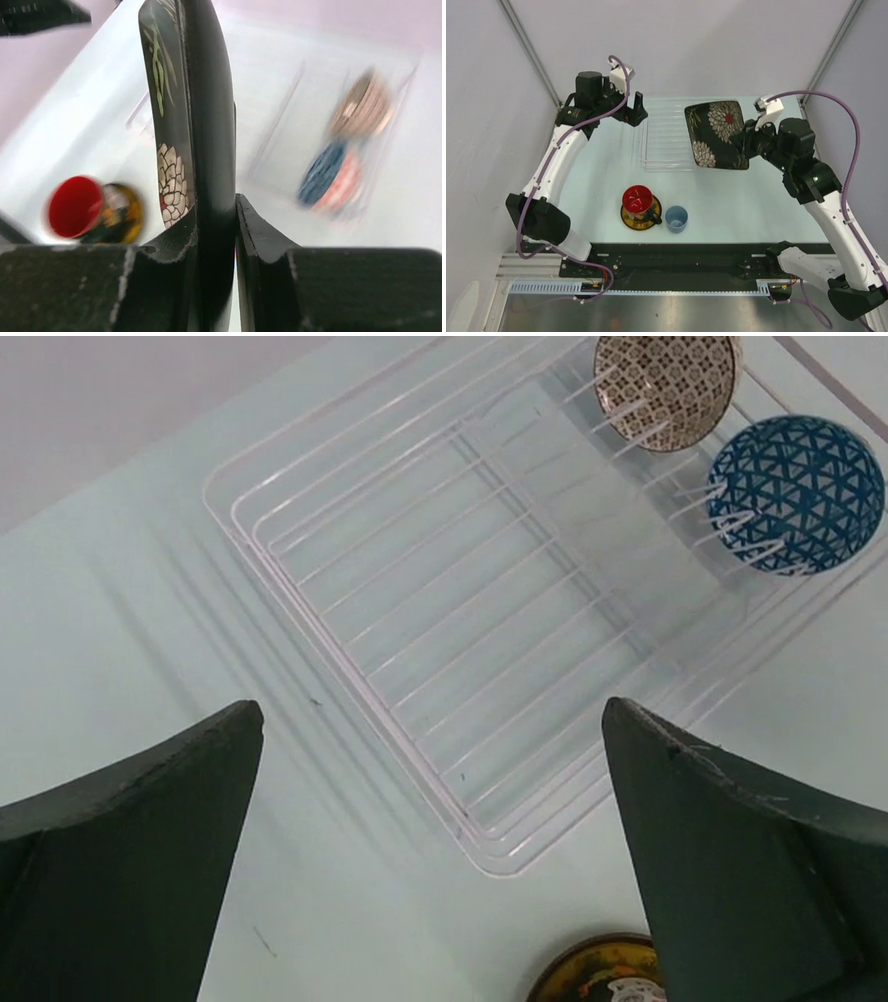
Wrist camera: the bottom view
the small red-white patterned bowl at column 666, row 347 less than 80cm from the end effector fingertips
Yes
Fingertips to the blue patterned bowl at column 796, row 492, what's the distance? No need to be exact.
38cm
